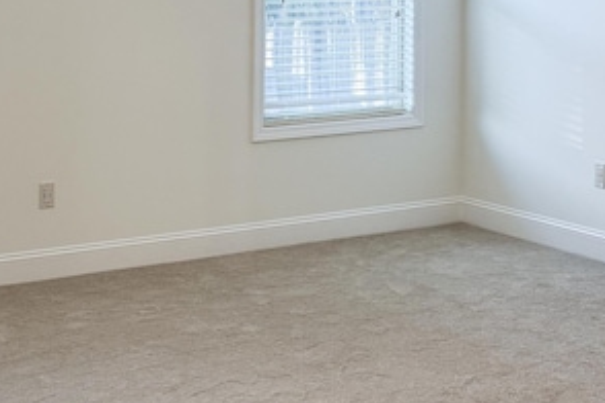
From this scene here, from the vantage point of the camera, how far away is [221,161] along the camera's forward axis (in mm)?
6125

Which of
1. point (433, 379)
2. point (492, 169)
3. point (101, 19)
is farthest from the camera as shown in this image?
point (492, 169)

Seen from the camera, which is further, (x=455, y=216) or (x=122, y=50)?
(x=455, y=216)

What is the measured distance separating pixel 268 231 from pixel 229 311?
1.15 metres

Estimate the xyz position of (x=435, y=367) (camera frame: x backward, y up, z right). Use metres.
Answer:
(-4.52, -0.59, 0.47)

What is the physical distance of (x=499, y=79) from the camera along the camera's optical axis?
6.60 meters

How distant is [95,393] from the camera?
4.20 m

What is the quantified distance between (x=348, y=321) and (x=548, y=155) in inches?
70.6

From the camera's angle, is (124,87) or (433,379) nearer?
(433,379)

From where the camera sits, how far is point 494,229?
6692 millimetres

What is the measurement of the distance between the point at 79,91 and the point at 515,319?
2188 millimetres

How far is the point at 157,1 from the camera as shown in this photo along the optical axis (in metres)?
5.83

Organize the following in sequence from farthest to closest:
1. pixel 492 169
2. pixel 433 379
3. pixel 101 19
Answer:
pixel 492 169, pixel 101 19, pixel 433 379

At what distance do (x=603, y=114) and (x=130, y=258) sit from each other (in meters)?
2.34

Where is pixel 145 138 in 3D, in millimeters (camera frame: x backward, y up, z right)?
(-5881, 297, -745)

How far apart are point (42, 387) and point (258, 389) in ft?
2.41

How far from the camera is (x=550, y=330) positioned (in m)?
4.98

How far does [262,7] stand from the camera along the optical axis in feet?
20.1

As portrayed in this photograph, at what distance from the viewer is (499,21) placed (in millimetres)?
6548

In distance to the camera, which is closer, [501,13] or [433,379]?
[433,379]

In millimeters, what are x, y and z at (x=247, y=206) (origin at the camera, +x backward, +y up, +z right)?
(-6231, -25, -273)

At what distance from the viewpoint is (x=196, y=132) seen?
6.04 meters

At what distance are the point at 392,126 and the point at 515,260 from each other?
40.5 inches
